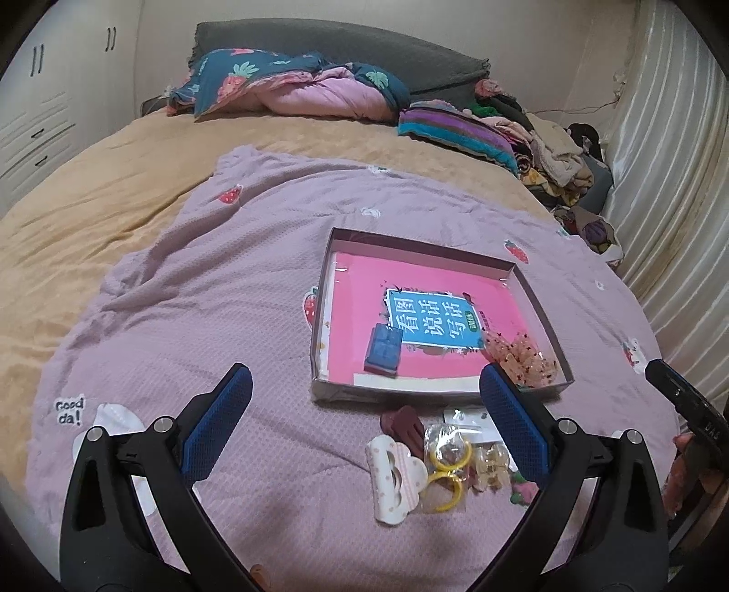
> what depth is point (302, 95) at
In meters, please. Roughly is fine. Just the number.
0.95
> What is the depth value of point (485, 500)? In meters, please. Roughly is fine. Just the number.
0.19
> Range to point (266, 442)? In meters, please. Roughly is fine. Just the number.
0.20
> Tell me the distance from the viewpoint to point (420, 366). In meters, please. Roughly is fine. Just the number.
0.28
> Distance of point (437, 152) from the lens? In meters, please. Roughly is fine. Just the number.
0.97
